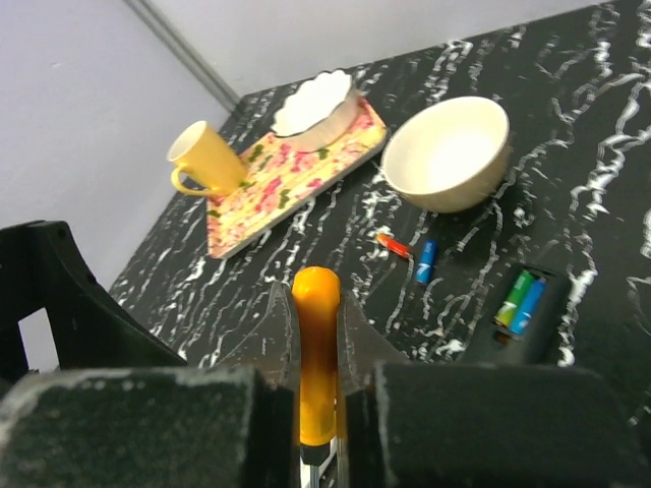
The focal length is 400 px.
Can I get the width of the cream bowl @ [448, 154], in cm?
11.3cm.
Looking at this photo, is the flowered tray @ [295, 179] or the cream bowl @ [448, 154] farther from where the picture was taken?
The flowered tray.
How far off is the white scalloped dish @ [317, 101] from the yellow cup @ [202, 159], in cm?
19.1cm.
